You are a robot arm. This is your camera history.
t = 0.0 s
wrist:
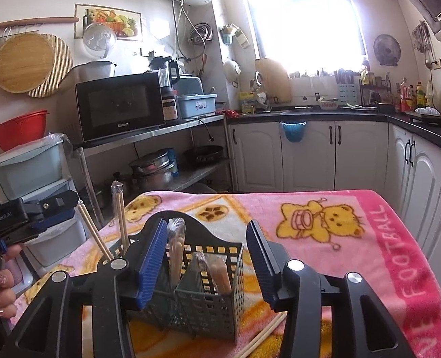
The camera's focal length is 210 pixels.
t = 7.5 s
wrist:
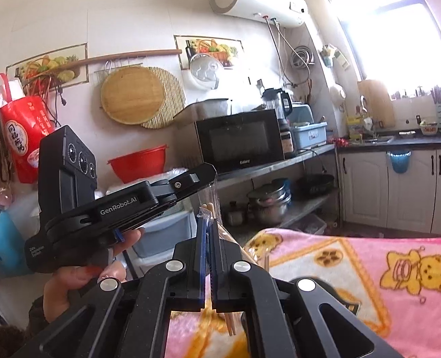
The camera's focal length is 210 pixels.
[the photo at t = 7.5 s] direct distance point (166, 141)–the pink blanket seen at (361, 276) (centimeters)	113
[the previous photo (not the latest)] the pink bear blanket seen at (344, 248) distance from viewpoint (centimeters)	34
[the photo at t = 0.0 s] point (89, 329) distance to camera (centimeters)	21
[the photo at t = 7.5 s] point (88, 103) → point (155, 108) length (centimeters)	40
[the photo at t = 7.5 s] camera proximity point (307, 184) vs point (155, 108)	point (155, 108)
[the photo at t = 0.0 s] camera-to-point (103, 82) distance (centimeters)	71
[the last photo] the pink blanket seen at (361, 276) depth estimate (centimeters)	39
